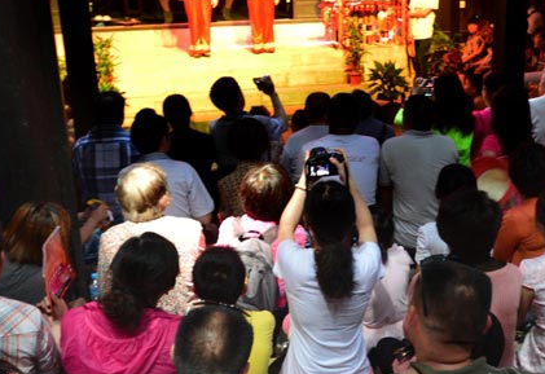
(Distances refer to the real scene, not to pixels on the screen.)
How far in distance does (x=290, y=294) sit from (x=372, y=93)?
7125mm

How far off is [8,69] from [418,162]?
6.84 ft

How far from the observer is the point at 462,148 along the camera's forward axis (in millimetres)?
4574

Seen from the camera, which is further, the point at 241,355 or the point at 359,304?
the point at 359,304

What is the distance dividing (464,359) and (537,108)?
3.33 meters

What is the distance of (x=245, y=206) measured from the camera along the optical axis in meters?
3.40

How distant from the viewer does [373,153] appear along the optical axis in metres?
4.04

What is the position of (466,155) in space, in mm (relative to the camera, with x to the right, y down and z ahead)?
(1244, -199, 4620)

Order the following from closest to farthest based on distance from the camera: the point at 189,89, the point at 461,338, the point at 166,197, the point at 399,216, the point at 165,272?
the point at 461,338 → the point at 165,272 → the point at 166,197 → the point at 399,216 → the point at 189,89

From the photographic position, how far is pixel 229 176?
4098mm

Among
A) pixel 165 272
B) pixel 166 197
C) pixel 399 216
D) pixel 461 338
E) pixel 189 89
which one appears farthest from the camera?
pixel 189 89

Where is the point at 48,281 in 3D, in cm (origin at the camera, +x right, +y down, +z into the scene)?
(-74, 31, 250)

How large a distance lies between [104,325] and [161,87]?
8.62m

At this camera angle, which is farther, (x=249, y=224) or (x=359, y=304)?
(x=249, y=224)

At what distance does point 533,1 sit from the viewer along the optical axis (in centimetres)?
1261

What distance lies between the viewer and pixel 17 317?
234 cm

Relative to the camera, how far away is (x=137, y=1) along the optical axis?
45.6 ft

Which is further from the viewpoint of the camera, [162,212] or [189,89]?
[189,89]

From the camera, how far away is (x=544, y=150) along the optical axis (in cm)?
310

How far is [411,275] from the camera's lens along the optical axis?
10.1 feet

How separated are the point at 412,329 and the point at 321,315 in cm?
86

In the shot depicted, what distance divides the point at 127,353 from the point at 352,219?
2.93 feet

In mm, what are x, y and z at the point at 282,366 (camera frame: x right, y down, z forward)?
(44, 714, 2943)
